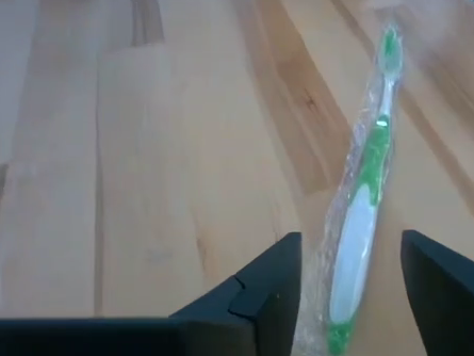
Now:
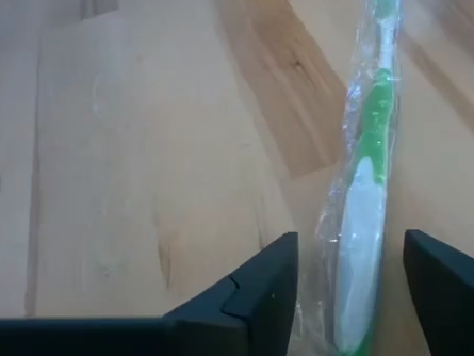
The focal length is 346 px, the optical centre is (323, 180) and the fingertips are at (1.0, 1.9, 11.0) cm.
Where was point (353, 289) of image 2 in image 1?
[346, 281]
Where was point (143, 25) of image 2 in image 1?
[184, 56]
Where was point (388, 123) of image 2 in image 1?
[384, 159]
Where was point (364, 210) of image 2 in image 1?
[359, 224]
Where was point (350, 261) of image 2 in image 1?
[345, 262]
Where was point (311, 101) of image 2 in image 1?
[321, 135]
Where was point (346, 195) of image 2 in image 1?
[346, 213]
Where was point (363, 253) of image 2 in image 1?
[356, 256]
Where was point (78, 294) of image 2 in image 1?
[134, 273]
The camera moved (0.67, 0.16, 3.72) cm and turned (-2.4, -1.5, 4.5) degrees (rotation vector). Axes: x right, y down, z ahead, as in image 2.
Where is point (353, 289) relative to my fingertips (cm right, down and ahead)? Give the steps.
Match in image 1: (346, 281)
Lens distortion: small
Without the rotation = (346, 281) rotated by (2.4, 1.5, -4.5) degrees = (362, 263)
Parallax in y = 263 - 289 = -26 px
Pixels from centre = 263 - 180 = 83 px
Depth = (focal length × move down - pixels from centre × move ahead) / parallax = (346 × 0.16 - 83 × 3.72) / (-26) = (55.36 - 308.76) / (-26) = -253.4 / (-26) = 9.7 cm
Right of the camera = (x - centre x) × depth / focal length = (353 - 323) × 9.7 / 346 = 0.8 cm
Down from the camera = (y - centre y) × depth / focal length = (289 - 180) × 9.7 / 346 = 3.1 cm
Offset = (right, down, depth) - fingertips = (0.8, 3.1, 9.7) - (1.0, 1.9, 11.0) = (-0.2, 1.2, -1.3) cm
Between the fingers? yes
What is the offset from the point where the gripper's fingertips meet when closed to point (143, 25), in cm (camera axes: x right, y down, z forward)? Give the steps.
Match in image 1: (184, 56)
Lens distortion: small
Without the rotation = (184, 56) rotated by (2.4, 1.5, -4.5) degrees = (183, 52)
Parallax in x = 183 - 143 = 40 px
Pixels from centre = 183 - 323 = -140 px
Depth = (focal length × move right - pixels from centre × move ahead) / parallax = (346 × 0.67 - (-140) × 3.72) / 40 = (231.82 - (-520.8)) / 40 = 752.62 / 40 = 18.8 cm
Right of the camera = (x - centre x) × depth / focal length = (143 - 323) × 18.8 / 346 = -9.8 cm
Down from the camera = (y - centre y) × depth / focal length = (25 - 180) × 18.8 / 346 = -8.4 cm
Offset = (right, down, depth) - fingertips = (-9.8, -8.4, 18.8) - (1.0, 1.9, 11.0) = (-10.8, -10.3, 7.8) cm
Between the fingers? no
